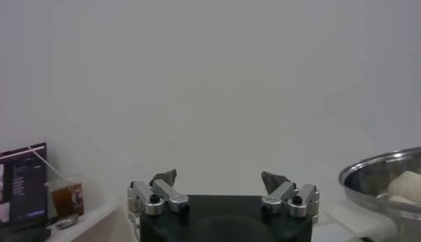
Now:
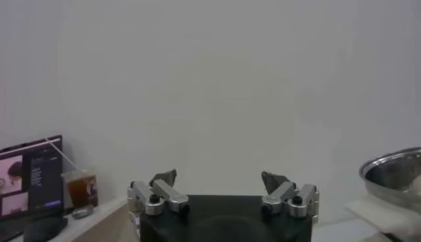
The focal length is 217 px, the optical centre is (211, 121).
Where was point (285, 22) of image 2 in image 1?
[270, 30]
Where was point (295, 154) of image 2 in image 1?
[281, 159]
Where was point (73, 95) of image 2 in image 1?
[58, 101]
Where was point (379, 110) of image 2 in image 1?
[359, 115]
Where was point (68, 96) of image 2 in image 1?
[53, 103]
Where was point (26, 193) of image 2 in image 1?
[8, 203]
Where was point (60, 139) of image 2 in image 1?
[44, 146]
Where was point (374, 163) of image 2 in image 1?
[352, 168]
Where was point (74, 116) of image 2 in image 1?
[59, 123]
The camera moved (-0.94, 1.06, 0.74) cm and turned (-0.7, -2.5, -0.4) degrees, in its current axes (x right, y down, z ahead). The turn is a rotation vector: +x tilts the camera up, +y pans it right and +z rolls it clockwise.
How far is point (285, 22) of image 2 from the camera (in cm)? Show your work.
Same point in image 1: (270, 30)
Lens distortion: small
Without the rotation = (270, 30) rotated by (0.7, 2.5, 0.4) degrees = (281, 26)
Parallax in x = 281 - 285 = -4 px, too small to triangulate
Estimated depth ≈ 63.9 cm
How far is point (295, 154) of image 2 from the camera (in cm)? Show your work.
Same point in image 1: (281, 159)
Lens distortion: small
Without the rotation = (281, 159) rotated by (0.7, 2.5, 0.4) degrees = (291, 157)
Parallax in x = 291 - 295 = -4 px, too small to triangulate
Estimated depth ≈ 63.9 cm
